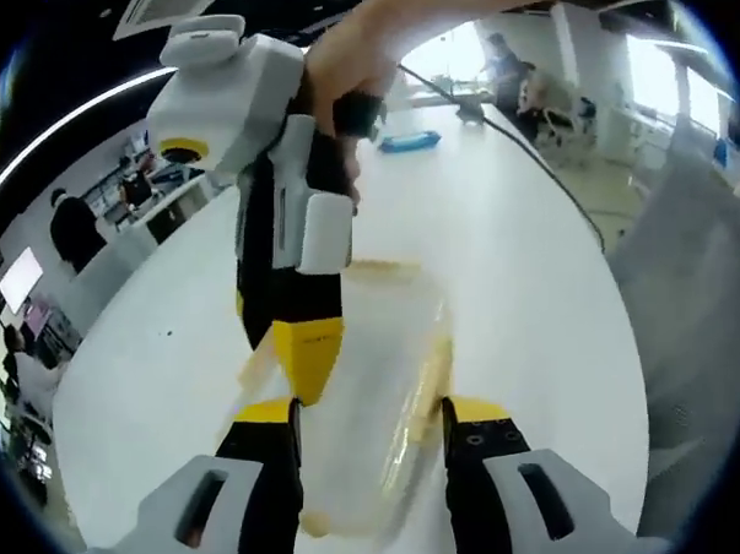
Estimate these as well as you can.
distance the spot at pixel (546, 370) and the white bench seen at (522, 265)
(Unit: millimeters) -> 124
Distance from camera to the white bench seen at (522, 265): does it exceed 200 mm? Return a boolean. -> true
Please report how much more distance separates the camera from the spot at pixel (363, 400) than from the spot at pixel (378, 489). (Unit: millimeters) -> 56
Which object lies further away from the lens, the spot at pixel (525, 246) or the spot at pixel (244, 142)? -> spot at pixel (525, 246)
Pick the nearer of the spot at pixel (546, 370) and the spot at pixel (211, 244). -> spot at pixel (546, 370)
